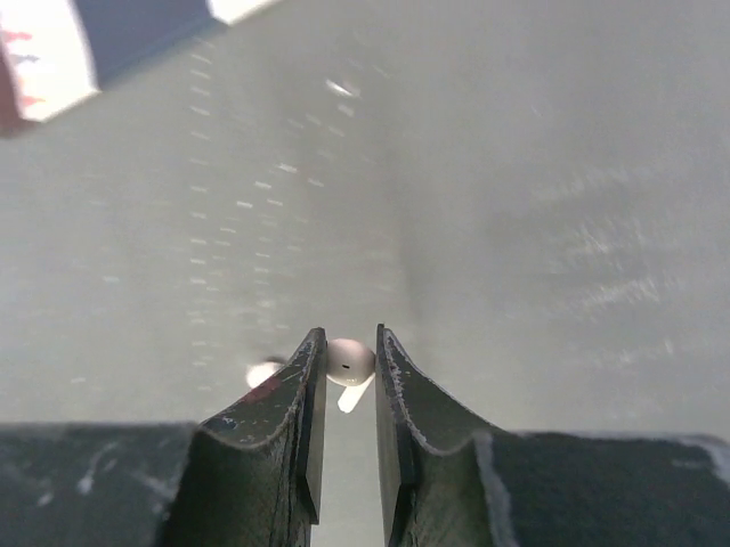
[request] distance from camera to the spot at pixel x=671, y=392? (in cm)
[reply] Roughly 20.8 centimetres.
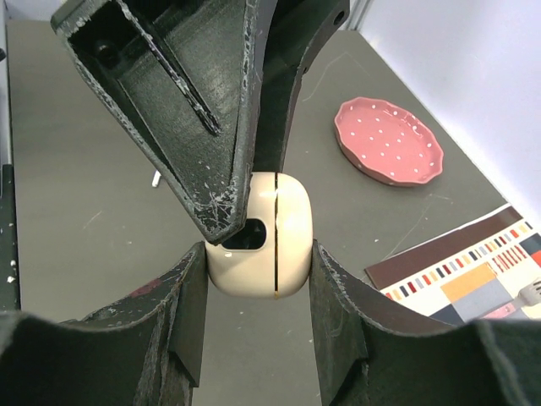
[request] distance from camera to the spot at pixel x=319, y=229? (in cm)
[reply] Roughly 43.3 centimetres.
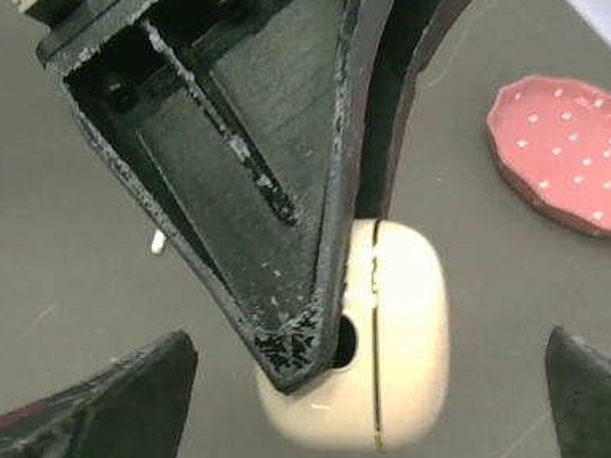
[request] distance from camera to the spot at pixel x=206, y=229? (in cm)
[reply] Roughly 13.7 centimetres.
